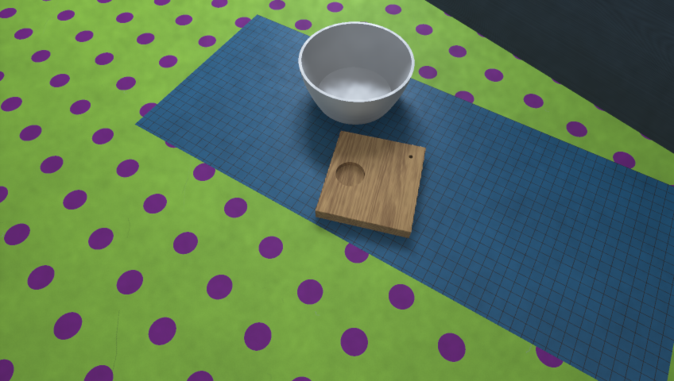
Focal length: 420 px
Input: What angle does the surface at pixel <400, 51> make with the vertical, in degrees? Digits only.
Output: 11
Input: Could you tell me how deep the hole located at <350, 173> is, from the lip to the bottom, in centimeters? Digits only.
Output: 0.5
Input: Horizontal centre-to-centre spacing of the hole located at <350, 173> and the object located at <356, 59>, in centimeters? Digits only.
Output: 11.8
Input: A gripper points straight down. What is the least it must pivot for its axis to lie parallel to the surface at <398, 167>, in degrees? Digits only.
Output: 90
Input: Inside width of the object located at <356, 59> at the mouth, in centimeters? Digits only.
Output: 11.5
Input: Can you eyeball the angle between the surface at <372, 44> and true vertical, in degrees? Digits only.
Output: 16
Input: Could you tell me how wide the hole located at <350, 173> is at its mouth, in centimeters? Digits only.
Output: 2.9
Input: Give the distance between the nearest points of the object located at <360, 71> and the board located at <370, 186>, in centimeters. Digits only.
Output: 1.4
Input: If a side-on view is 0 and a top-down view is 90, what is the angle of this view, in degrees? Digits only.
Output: 59
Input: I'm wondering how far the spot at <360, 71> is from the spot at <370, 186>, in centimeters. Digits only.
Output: 16.8
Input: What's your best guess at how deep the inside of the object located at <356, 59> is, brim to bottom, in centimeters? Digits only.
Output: 5.0
